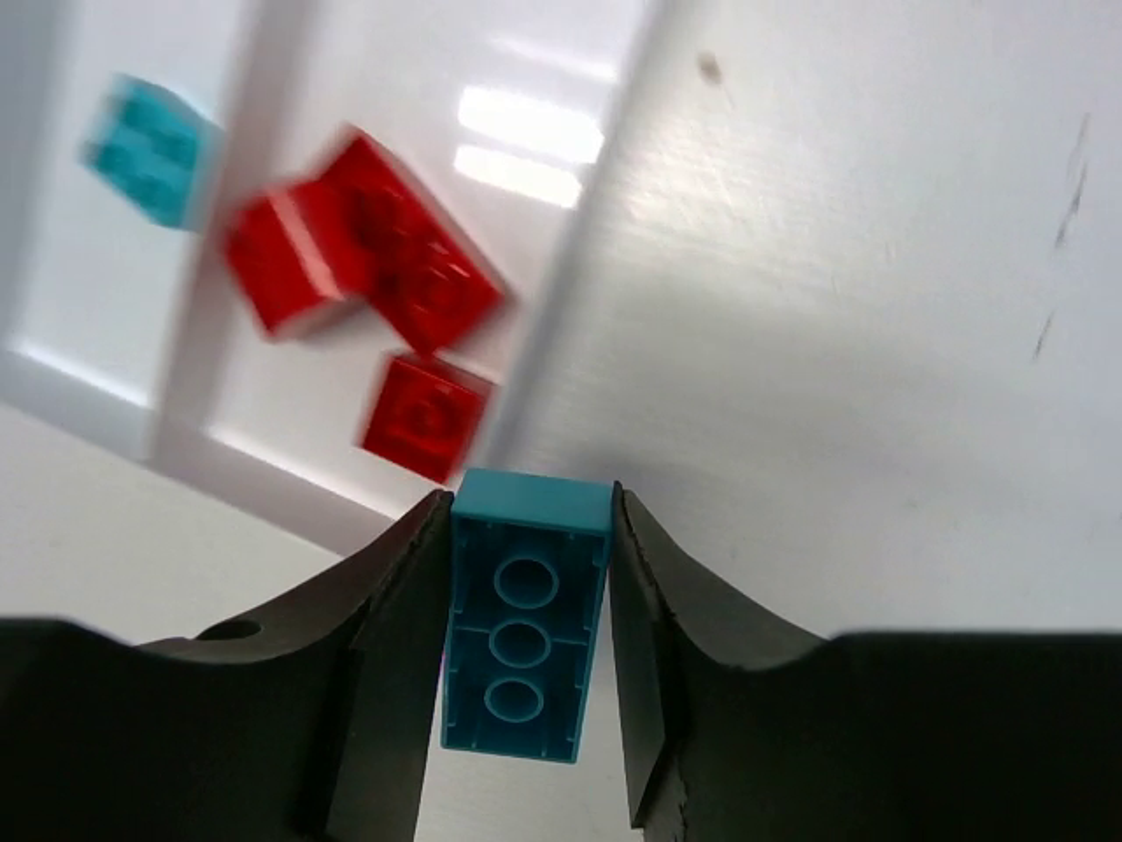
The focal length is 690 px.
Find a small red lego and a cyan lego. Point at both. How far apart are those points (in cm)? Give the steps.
Small red lego: at (430, 404), depth ~ 20.7 cm
Cyan lego: at (153, 144), depth ~ 20.3 cm
Difference in the image plane ~ 11.3 cm
Depth difference = 20.7 - 20.3 = 0.4 cm
Straight-line distance = sqrt(difference in the image plane**2 + depth difference**2) = sqrt(11.3**2 + 0.4**2) = 11.3 cm
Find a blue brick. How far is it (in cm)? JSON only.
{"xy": [532, 535], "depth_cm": 13.6}
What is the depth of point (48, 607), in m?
0.277
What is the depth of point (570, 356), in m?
0.222
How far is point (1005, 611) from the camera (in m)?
0.222
